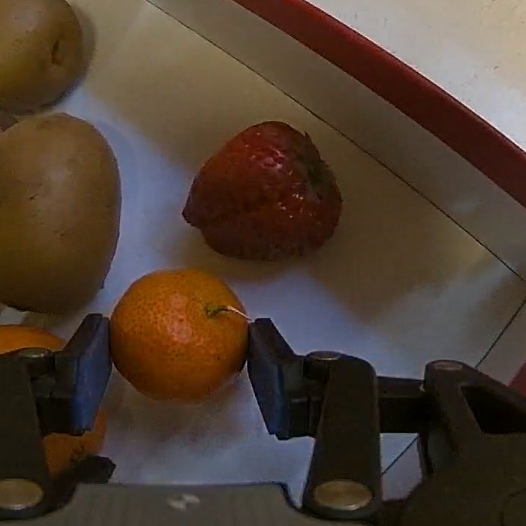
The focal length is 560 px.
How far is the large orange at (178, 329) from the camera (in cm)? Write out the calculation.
Actual size: about 3.0 cm
Endpoints: (178, 270), (178, 401)
Size in the image = 401 - 270 = 131 px
Depth = focal length * actual size / size in the image = 560 * 3.0 / 131 = 12.8 cm
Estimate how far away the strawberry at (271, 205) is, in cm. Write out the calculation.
Actual size: about 4.1 cm
Endpoints: (219, 149), (313, 249)
Size in the image = sqrt((313 - 219)^2 + (249 - 149)^2) = 137 px
Depth = focal length * actual size / size in the image = 560 * 4.1 / 137 = 16.8 cm
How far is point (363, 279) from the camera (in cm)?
17.4
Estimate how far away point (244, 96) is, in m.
0.205
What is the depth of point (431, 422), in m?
0.077
